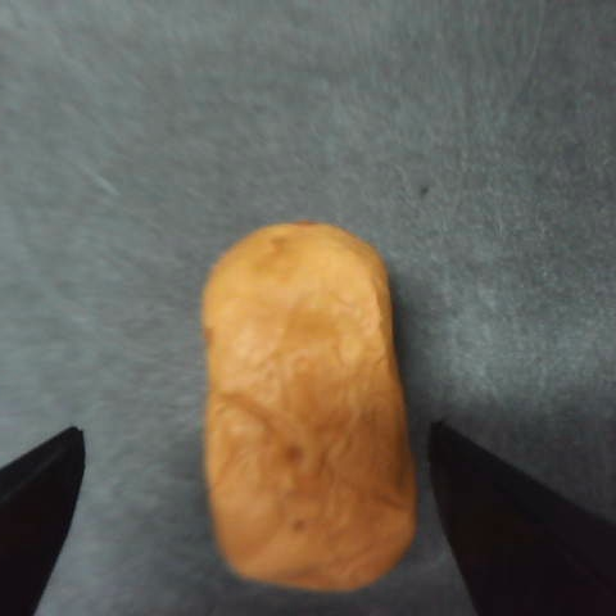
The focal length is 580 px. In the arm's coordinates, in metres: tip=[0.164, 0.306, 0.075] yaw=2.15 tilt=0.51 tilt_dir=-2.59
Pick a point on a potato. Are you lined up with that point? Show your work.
Potato: at (304, 404)
Where the gripper would land: (261, 444)
Offset right in the image ~ 0.009 m
Offset up in the image ~ 0.008 m
Image right, in the arm's axes = (cos(yaw), sin(yaw)) = (cos(2.15), sin(2.15)) = (-0.547, 0.837)
Image up, in the arm's axes = (-sin(yaw), cos(yaw)) = (-0.837, -0.547)
Move = offset right * image right + offset up * image up = 0.009 * (-0.547, 0.837) + 0.008 * (-0.837, -0.547) = (-0.012, 0.003) m
Goal = tip + move = (0.164, 0.306) + (-0.012, 0.003) = (0.152, 0.309) m
Length of the move = sqrt((-0.012)**2 + 0.003**2) = 0.012 m
Lined up (within 0.02 m)? 0.012 < 0.02, so yes
